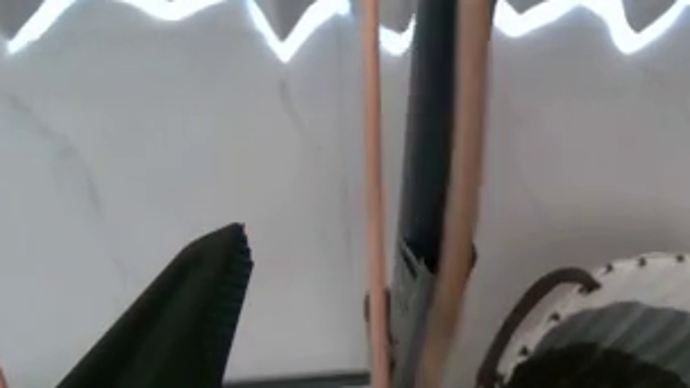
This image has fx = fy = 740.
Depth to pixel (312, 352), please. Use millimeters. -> 1049 millimeters
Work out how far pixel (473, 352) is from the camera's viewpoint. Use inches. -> 40.8 inches
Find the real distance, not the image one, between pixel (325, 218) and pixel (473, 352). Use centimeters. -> 30.0 centimeters
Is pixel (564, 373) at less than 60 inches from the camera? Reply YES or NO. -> YES
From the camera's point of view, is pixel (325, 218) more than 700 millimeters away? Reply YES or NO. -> YES
